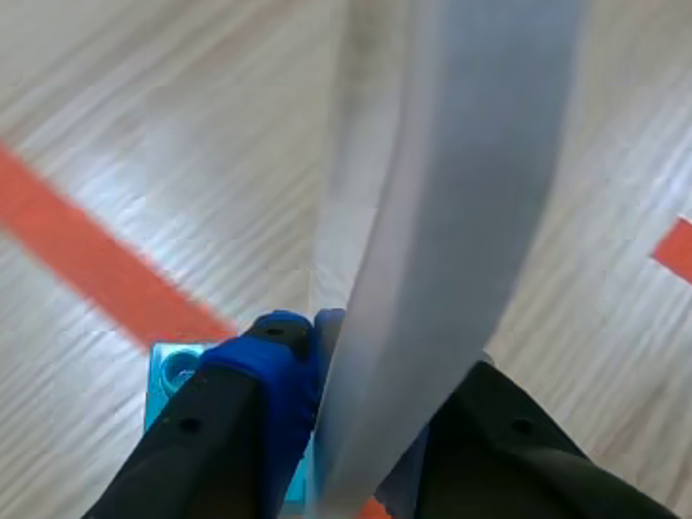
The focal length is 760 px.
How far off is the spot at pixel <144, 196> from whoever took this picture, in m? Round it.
0.22 meters
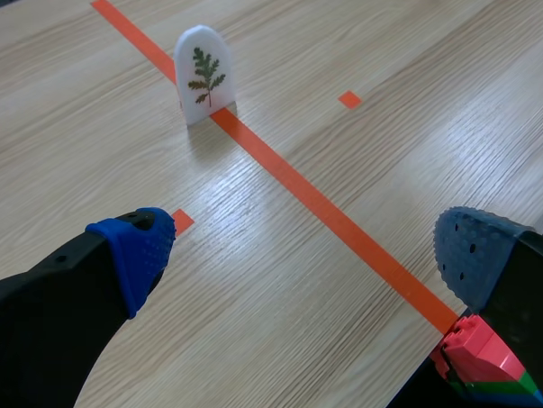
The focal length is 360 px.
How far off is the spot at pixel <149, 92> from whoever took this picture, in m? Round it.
0.37 meters
